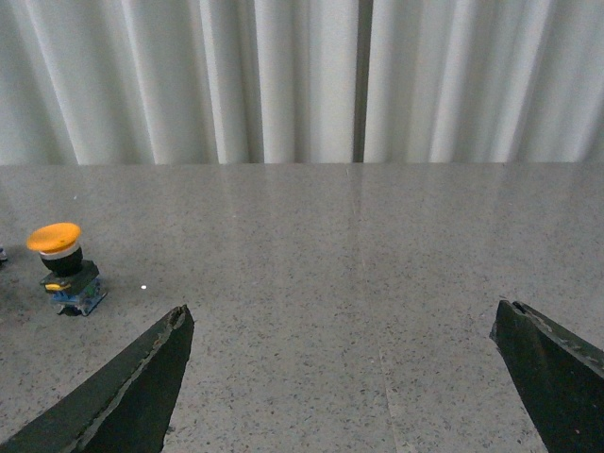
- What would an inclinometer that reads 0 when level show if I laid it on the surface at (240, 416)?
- about 0°
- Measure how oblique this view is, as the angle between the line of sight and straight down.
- about 60°
